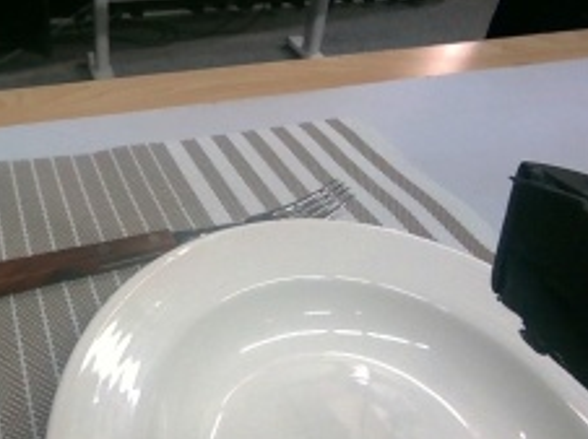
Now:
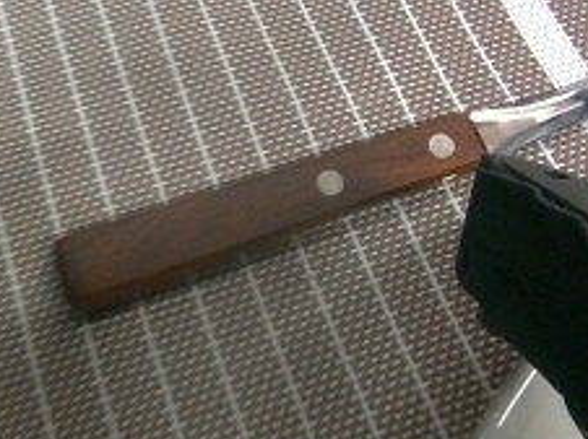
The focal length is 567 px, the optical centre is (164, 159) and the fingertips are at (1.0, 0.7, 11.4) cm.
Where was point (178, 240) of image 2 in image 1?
[32, 264]
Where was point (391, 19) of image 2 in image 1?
[149, 206]
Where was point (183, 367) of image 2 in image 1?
[26, 316]
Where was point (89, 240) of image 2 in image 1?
out of view
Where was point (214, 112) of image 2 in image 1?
[61, 234]
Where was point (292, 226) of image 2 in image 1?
[85, 264]
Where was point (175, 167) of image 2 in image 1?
[39, 249]
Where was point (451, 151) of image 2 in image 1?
[159, 240]
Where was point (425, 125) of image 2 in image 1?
[151, 233]
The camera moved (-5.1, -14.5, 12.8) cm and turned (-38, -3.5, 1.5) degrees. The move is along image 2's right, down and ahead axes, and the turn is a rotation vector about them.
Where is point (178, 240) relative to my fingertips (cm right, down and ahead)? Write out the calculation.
Match in image 1: (32, 264)
Lens distortion: small
Corrected for the turn = (32, 264) rotated by (38, 3.5, -1.5) degrees = (55, -132)
Shift in y = -132 − 240 = -372 px
Pixels from centre = -132 − 159 = -291 px
Depth = (focal length × move down − pixels from centre × move ahead) ÷ shift = (567 × (-14.5) − (-291) × 12.8) ÷ (-372) = (-8221.5 − (-3724.8)) ÷ (-372) = -4496.7 ÷ (-372) = 12.1 cm
Right of the camera = (x − centre x) × depth ÷ focal length = (178 − 164) × 12.1 ÷ 567 = 0.3 cm
Down from the camera = (y − centre y) × depth ÷ focal length = (240 − 159) × 12.1 ÷ 567 = 1.7 cm
Offset = (right, down, depth) − fingertips = (0.3, 1.7, 12.1) − (1.0, 0.7, 11.4) = (-0.7, 1.0, 0.7) cm
Between the fingers? maybe
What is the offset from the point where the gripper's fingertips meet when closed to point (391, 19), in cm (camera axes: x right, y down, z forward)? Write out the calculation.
Match in image 1: (149, 206)
Lens distortion: small
Corrected for the turn = (149, 206) rotated by (38, 3.5, -1.5) degrees = (181, -213)
Shift in y = -213 − 19 = -232 px
Pixels from centre = -213 − 159 = -372 px
Depth = (focal length × move down − pixels from centre × move ahead) ÷ shift = (567 × (-14.5) − (-372) × 12.8) ÷ (-232) = (-8221.5 − (-4761.6)) ÷ (-232) = -3459.9 ÷ (-232) = 14.9 cm
Right of the camera = (x − centre x) × depth ÷ focal length = (391 − 164) × 14.9 ÷ 567 = 6.0 cm
Down from the camera = (y − centre y) × depth ÷ focal length = (19 − 159) × 14.9 ÷ 567 = -3.7 cm
Offset = (right, down, depth) − fingertips = (6.0, -3.7, 14.9) − (1.0, 0.7, 11.4) = (5.0, -4.4, 3.5) cm
Between the fingers? no
